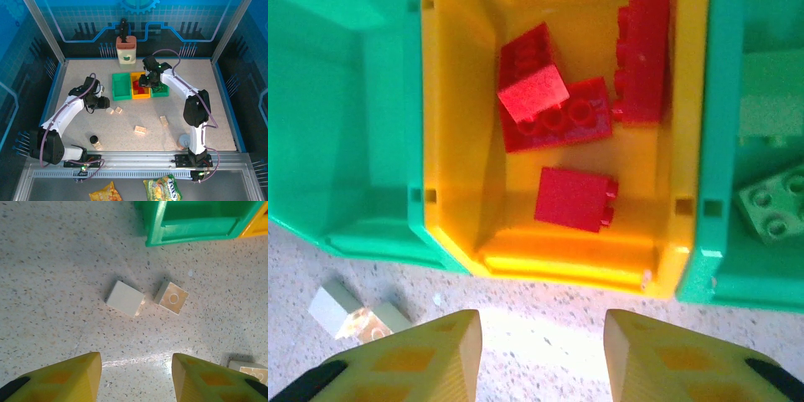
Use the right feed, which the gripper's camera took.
**Question:** i need the depth for the orange-yellow bin located at column 460, row 126
Give it in centimeters.
**Answer:** 17.1

**Question:** What's the z-distance of the spot at column 591, row 138 from the camera? Give it in centimeters.
**Answer:** 18.8

**Question:** Find the distance between the spot at column 410, row 19 and the camera. Give it in centimeters.
**Answer:** 15.2

**Question:** How far back is the spot at column 287, row 33 relative to the spot at column 749, row 117, as seen by the camera? Give it in centimeters.
**Answer:** 4.9

